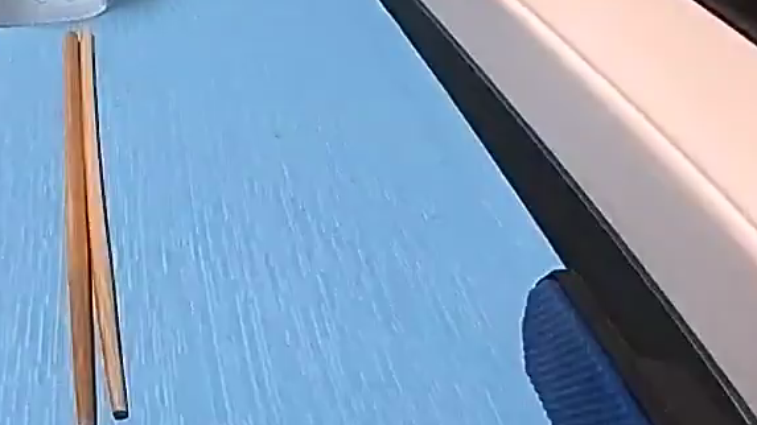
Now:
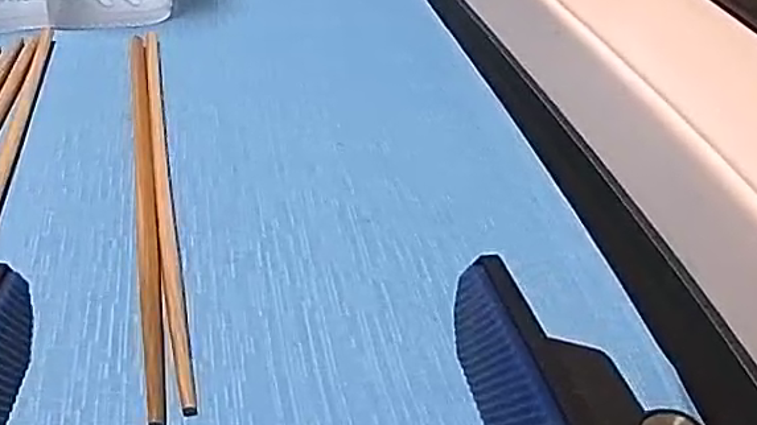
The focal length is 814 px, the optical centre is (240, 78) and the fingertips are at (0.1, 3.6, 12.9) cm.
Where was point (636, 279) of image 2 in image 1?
[582, 261]
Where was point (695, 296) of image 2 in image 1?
[640, 275]
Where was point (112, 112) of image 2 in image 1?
[46, 110]
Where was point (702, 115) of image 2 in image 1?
[650, 95]
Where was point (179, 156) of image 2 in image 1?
[111, 151]
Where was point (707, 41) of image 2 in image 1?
[657, 20]
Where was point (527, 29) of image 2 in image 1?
[471, 14]
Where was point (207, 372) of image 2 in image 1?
[138, 373]
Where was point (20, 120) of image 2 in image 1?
out of view
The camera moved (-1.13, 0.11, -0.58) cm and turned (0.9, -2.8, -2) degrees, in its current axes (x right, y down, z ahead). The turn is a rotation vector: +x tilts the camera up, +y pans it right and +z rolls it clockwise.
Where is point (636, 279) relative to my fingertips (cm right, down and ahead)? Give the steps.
Same point in image 1: (582, 261)
Lens distortion: too large to triangulate
Depth by eye ≈ 25.7 cm
Right of the camera ≈ 14.0 cm
Down from the camera ≈ 7.1 cm
From the fingertips = (right, down, depth) − fingertips = (14.0, 7.1, 25.7) − (0.1, 3.6, 12.9) = (13.9, 3.5, 12.8) cm
Between the fingers? no
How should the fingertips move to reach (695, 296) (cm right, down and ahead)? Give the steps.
Same point in image 1: (640, 275)
Lens distortion: too large to triangulate
Depth by eye ≈ 23.1 cm
Right of the camera ≈ 15.0 cm
Down from the camera ≈ 7.2 cm
From the fingertips = (right, down, depth) − fingertips = (15.0, 7.2, 23.1) − (0.1, 3.6, 12.9) = (14.9, 3.6, 10.2) cm
Between the fingers? no
